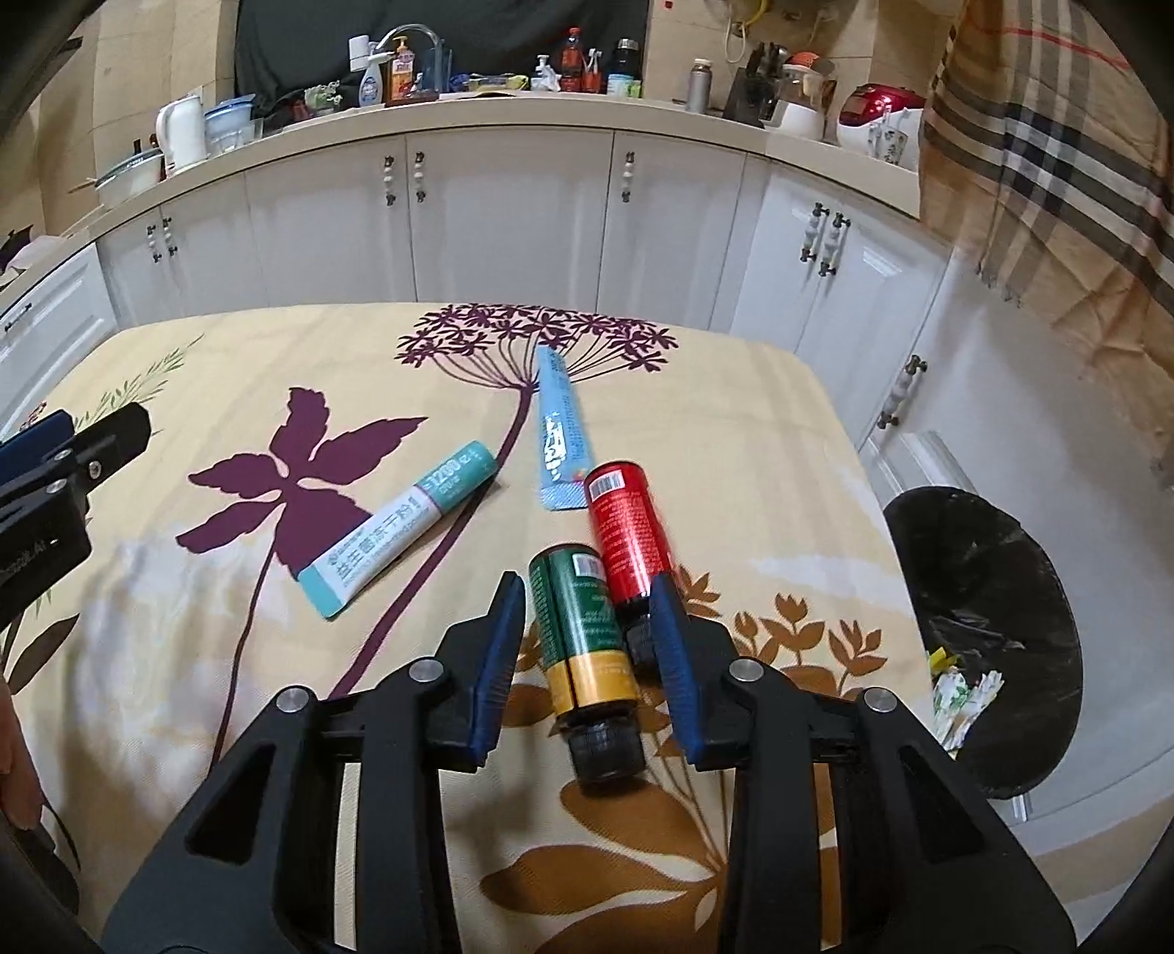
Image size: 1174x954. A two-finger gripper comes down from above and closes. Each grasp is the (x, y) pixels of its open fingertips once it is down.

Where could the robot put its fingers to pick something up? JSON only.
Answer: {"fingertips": [[378, 497], [432, 561]]}

